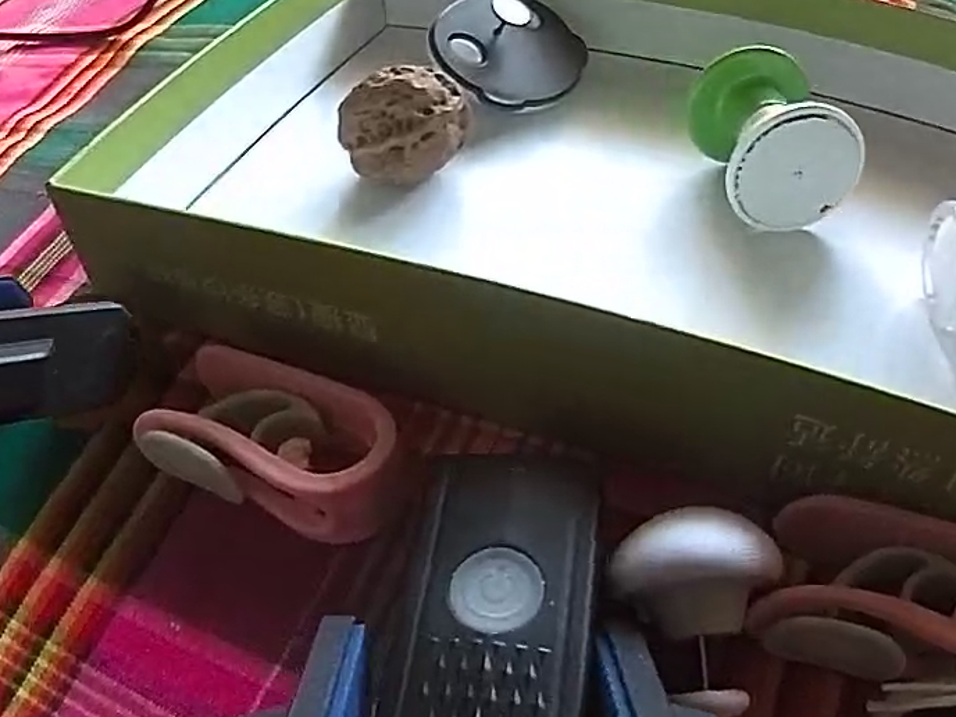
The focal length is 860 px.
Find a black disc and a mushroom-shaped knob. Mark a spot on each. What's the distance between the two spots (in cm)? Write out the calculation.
Black disc: pixel (507, 46), depth ≈ 21.2 cm
Mushroom-shaped knob: pixel (692, 567), depth ≈ 11.2 cm
Gap across the image ≈ 12.2 cm
Depth gap = 21.2 − 11.2 = 10.0 cm
Distance = √(gap across the image² + depth gap²) = √(12.2² + 10.0²) = 15.8 cm
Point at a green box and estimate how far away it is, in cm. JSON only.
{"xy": [560, 331], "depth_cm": 12.9}
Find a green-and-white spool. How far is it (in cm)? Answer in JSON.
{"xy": [776, 136], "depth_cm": 16.2}
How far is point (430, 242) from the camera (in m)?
0.189
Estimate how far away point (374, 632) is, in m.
0.134
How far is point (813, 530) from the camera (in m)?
0.124
